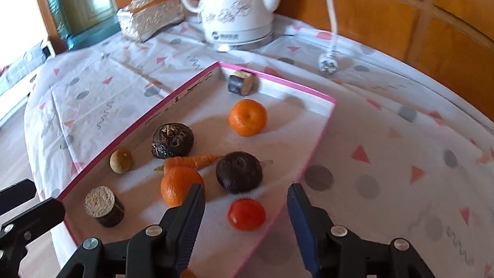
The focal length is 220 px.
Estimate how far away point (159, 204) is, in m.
0.195
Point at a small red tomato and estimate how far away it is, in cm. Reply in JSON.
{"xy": [246, 214], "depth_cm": 16.4}
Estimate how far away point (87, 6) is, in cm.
269.2
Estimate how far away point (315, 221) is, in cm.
8.2
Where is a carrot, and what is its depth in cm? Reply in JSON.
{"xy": [193, 162], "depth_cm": 21.3}
